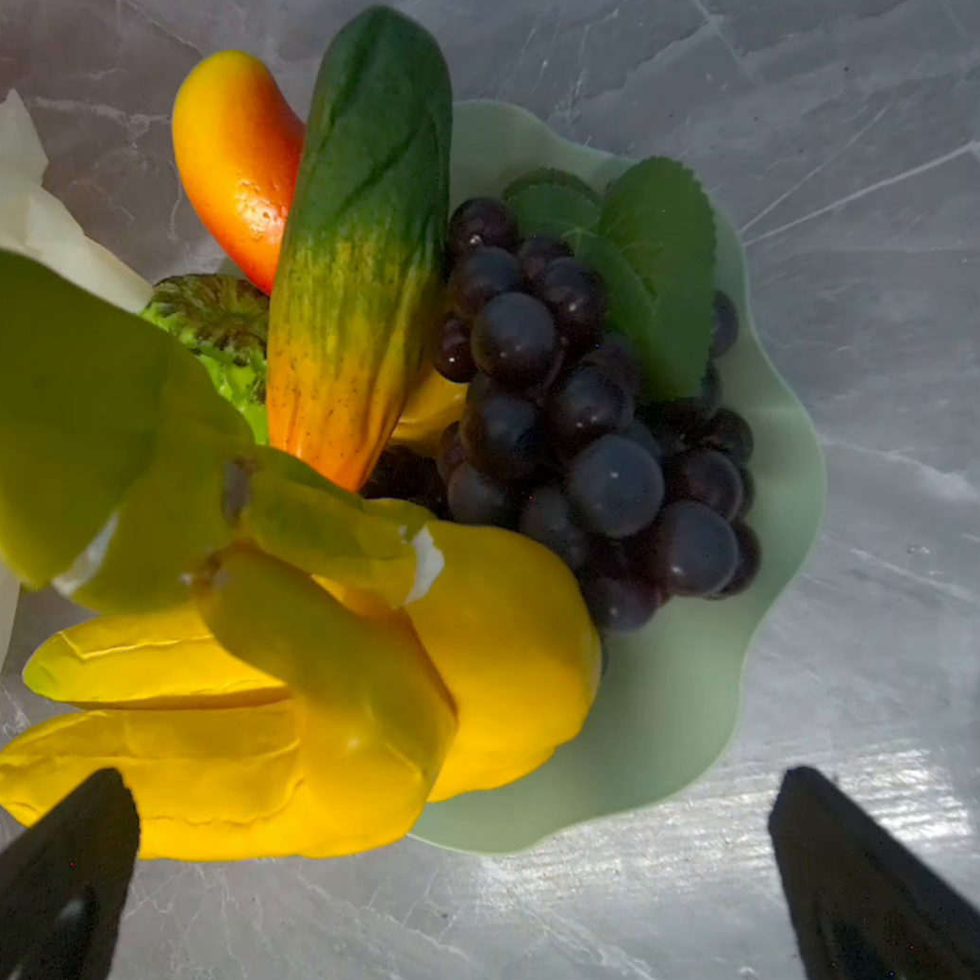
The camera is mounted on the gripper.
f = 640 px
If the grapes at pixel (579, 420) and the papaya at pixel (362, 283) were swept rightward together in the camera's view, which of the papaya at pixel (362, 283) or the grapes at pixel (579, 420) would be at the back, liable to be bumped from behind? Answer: the papaya
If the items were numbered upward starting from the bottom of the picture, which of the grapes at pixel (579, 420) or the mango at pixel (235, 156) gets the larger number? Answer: the mango
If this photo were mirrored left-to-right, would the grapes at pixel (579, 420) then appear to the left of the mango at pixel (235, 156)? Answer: yes
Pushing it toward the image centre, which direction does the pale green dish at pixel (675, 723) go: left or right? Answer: left
